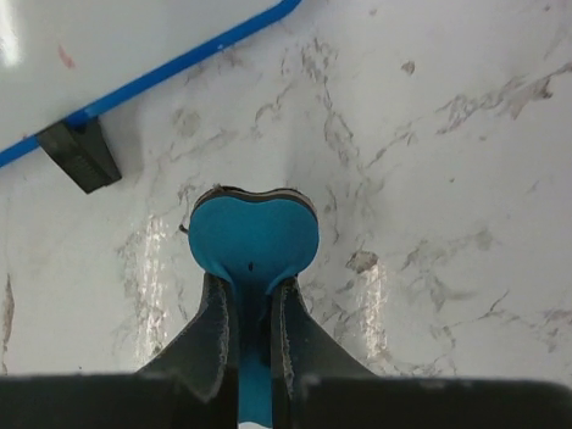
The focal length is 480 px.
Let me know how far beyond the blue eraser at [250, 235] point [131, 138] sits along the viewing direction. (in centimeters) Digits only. 8.1
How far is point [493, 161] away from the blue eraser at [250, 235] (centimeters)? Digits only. 12.1
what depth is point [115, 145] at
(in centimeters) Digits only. 20.9
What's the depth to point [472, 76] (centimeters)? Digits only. 19.9
